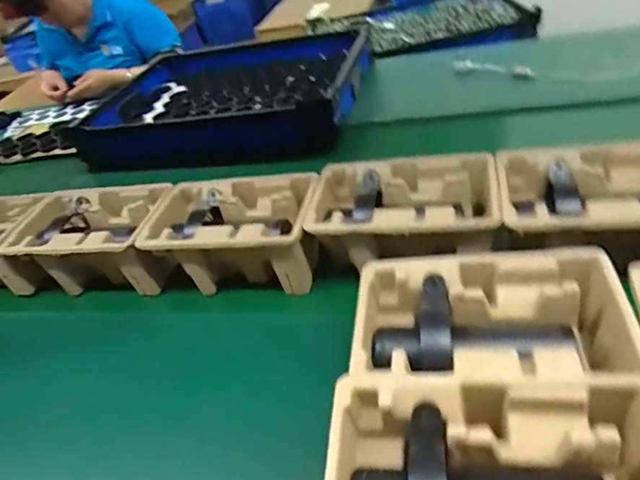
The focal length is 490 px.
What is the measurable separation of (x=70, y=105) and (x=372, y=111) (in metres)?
0.875

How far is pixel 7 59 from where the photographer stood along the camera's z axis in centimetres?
234.8

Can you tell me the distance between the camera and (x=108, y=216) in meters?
0.746

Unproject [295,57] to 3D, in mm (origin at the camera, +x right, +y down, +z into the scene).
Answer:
(-66, -488, 1316)

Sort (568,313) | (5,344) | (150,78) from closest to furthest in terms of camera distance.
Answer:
(568,313)
(5,344)
(150,78)

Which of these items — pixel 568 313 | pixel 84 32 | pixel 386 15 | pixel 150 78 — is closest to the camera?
pixel 568 313

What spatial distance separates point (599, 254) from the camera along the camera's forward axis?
45.1 centimetres

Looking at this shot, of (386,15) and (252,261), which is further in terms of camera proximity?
(386,15)

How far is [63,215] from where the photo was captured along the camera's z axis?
0.761m

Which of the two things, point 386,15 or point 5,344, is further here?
point 386,15

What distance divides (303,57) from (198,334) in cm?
89.9

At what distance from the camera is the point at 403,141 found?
100.0 centimetres

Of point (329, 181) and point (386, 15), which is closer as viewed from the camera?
point (329, 181)

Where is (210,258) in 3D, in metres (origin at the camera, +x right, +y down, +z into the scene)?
(-0.140, 0.023, 0.634)

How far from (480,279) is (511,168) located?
0.676 feet

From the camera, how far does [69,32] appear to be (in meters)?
1.400

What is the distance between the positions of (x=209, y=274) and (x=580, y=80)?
803mm

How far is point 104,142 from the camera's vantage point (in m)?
1.020

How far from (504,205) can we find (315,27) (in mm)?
1260

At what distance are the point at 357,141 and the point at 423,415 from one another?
70.3cm

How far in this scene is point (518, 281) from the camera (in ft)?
1.530

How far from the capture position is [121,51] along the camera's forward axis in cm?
138.8

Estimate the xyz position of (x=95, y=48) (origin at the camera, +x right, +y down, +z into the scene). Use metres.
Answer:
(-0.653, -0.558, 1.435)
